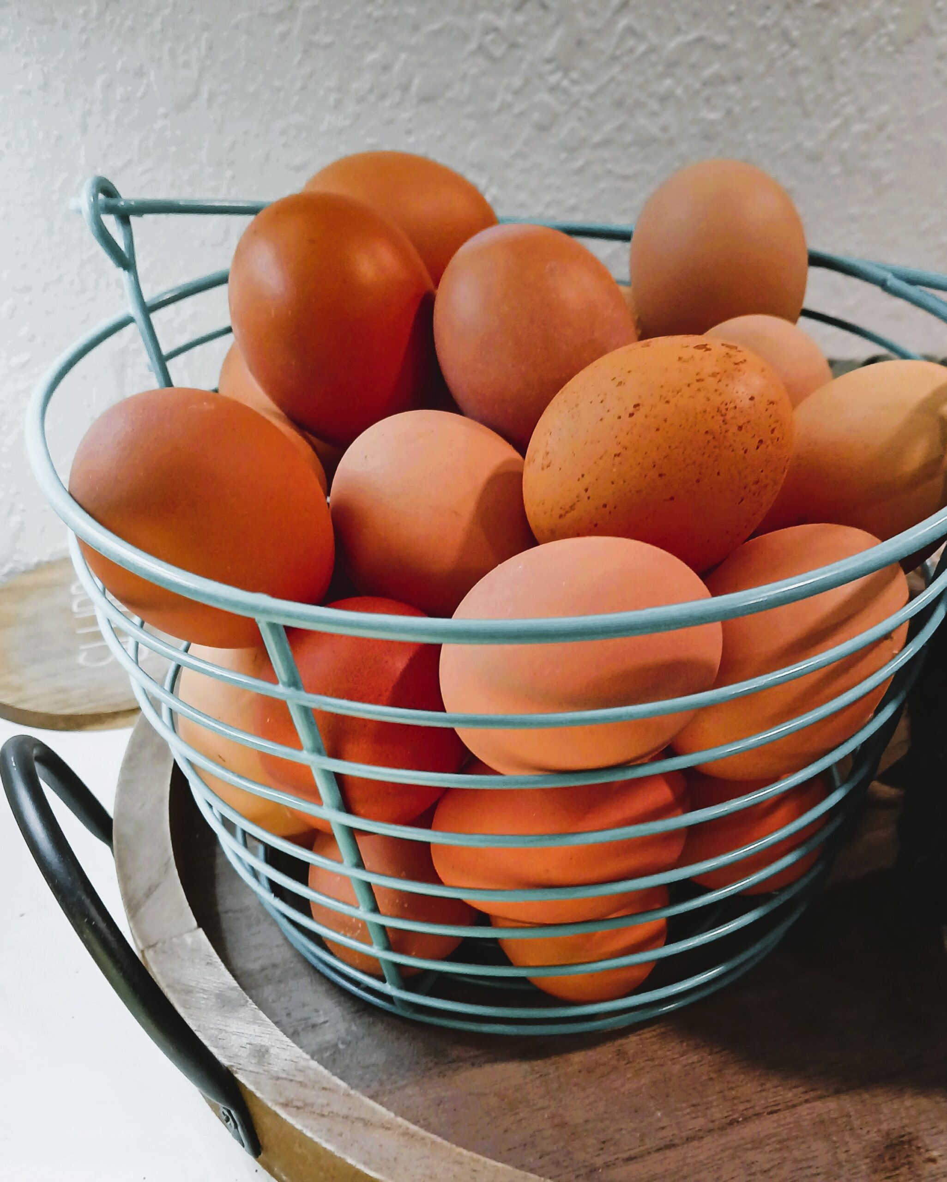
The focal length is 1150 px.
Input: Which is nearest the camera out of the spot at pixel (x=293, y=216) and the egg shell at (x=578, y=661)?
Output: The egg shell at (x=578, y=661), by the look of it.
Input: which one is more distant the spot at pixel (x=945, y=913) or the speckled brown egg at (x=662, y=449)
Output: Probably the spot at pixel (x=945, y=913).
Input: is the spot at pixel (x=891, y=921) behind the spot at pixel (x=280, y=555) depth-wise
Output: yep
Input: Give me the range from the camera to the basket wire loop at (x=494, y=841). Measure in centimeters.
Output: Estimated at 21.6 cm.
